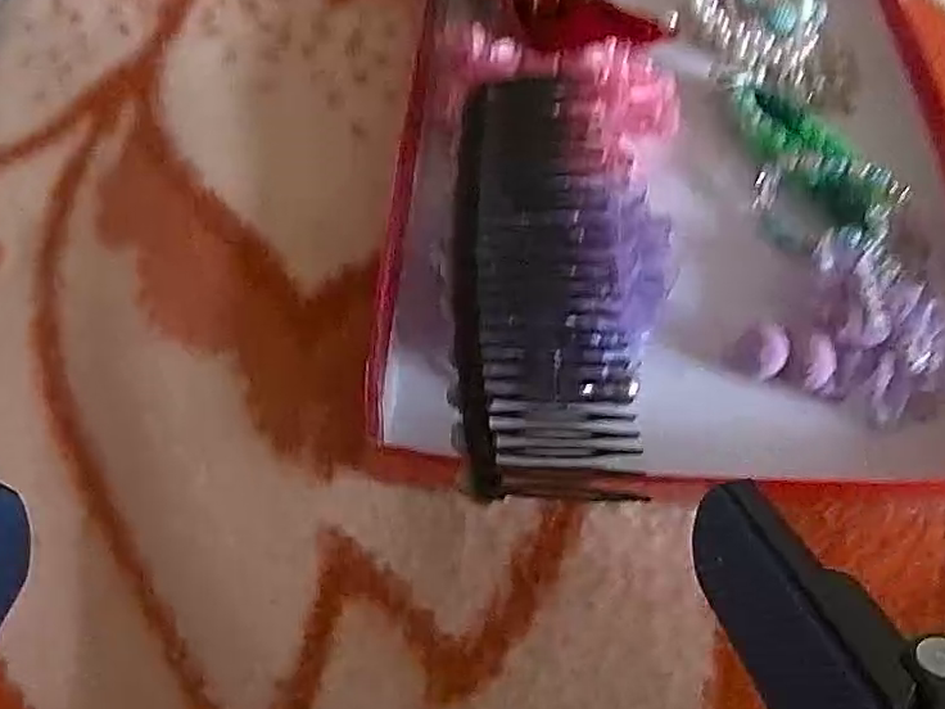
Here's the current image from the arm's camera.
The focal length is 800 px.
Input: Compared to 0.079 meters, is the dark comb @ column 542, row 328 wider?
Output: No.
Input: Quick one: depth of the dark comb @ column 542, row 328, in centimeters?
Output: Approx. 21.0 centimeters.
